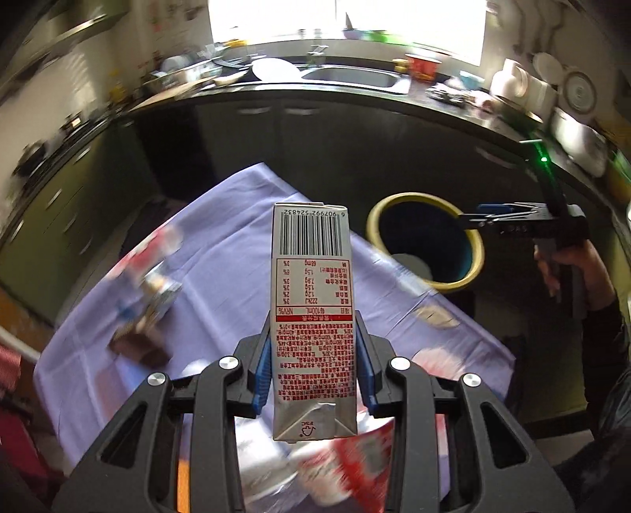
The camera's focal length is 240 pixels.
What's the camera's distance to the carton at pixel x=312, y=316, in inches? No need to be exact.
4 inches
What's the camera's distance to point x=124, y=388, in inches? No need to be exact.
6 inches
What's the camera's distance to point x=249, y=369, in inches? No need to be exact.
3 inches
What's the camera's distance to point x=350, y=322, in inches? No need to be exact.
4 inches
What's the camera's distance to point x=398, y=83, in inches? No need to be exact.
26 inches
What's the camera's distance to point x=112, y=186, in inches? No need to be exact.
46 inches
